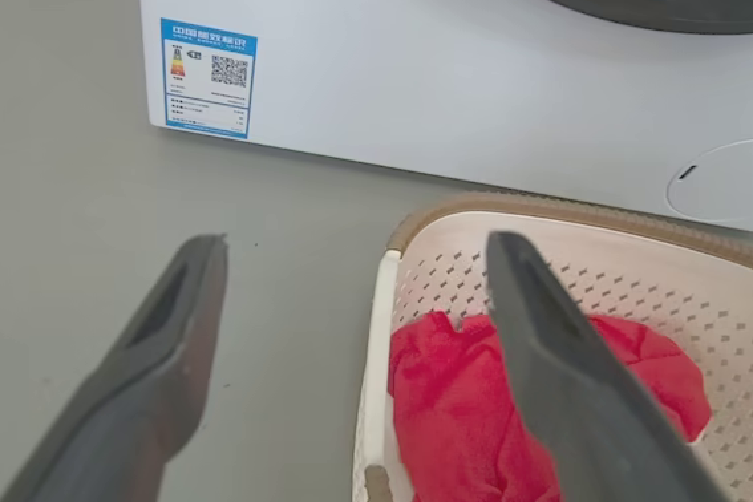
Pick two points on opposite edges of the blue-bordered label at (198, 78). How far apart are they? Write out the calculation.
True span: about 7.6 cm
Edges: (164, 75), (251, 84)
Span in the image = sqrt((251 - 164)^2 + (84 - 75)^2) = 87 px
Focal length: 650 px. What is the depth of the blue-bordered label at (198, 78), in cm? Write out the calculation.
Depth = focal length * true span / span in the image = 650 * 7.6 / 87 = 56.8 cm
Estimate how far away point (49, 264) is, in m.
0.493
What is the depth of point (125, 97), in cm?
60.8
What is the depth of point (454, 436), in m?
0.453
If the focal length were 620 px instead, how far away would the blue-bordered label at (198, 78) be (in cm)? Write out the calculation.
Depth = focal length * true span / span in the image = 620 * 7.6 / 87 = 54.2 cm
